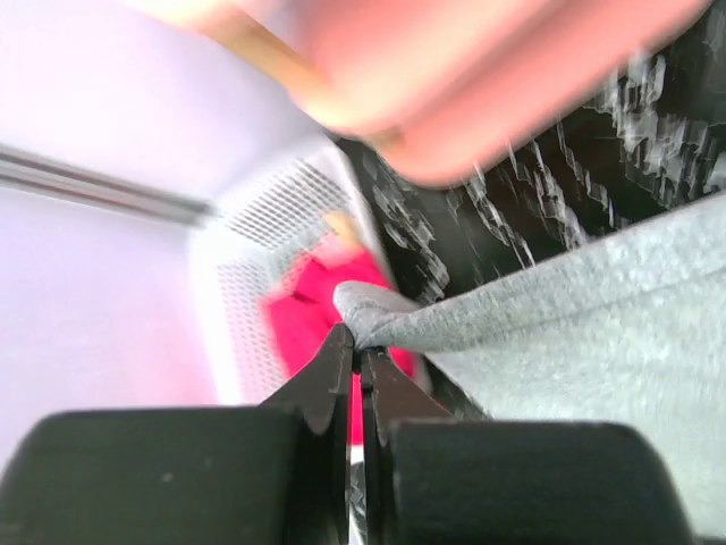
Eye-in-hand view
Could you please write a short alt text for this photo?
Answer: A dark gripper holds the edge of a piece of grey fabric above a black, white-streaked surface.
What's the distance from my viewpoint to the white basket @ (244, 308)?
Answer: 0.610m
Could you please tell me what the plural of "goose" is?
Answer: Geese
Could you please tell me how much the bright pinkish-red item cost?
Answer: I'm sorry, but the photo can't tell me what that item cost.
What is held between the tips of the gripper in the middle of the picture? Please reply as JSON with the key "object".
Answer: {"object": "grey fabric"}
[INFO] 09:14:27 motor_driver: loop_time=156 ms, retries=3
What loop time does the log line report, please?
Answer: The log line reports a loop time of 156 ms.
